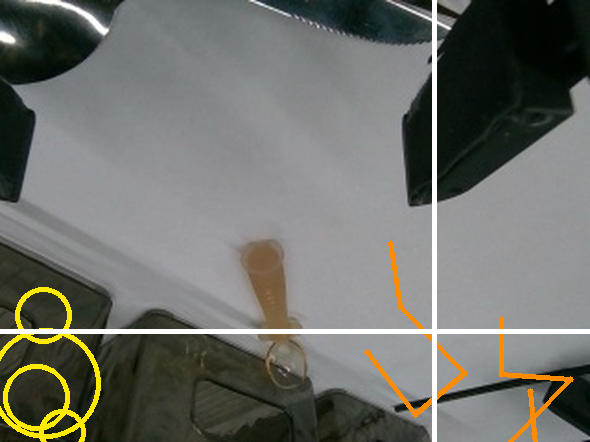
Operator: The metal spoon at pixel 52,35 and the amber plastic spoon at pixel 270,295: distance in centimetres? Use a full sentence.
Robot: The distance separating the metal spoon at pixel 52,35 and the amber plastic spoon at pixel 270,295 is roughly 14.7 cm.
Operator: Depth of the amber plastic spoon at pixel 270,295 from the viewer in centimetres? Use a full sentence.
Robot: The depth at the amber plastic spoon at pixel 270,295 is 20.9 cm.
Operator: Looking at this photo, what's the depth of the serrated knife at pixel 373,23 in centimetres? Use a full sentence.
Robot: The serrated knife at pixel 373,23 sits 13.0 cm from the camera.
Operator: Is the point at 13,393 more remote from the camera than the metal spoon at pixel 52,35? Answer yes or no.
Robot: yes
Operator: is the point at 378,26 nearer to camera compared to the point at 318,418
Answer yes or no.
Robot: yes
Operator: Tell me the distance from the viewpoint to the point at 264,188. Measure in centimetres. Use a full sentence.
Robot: Measured from the camera, the point at 264,188 is 17.7 cm away.
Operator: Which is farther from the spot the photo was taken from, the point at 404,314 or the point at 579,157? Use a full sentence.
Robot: Of the point at 404,314 and the point at 579,157, the camera is farther from the point at 404,314.
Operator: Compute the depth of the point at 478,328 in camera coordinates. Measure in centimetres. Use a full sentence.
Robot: In camera coordinates, the point at 478,328 has a depth of 28.2 cm.
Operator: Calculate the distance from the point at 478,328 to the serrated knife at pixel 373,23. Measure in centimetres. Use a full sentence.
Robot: The straight-line distance between the point at 478,328 and the serrated knife at pixel 373,23 is 22.7 cm.
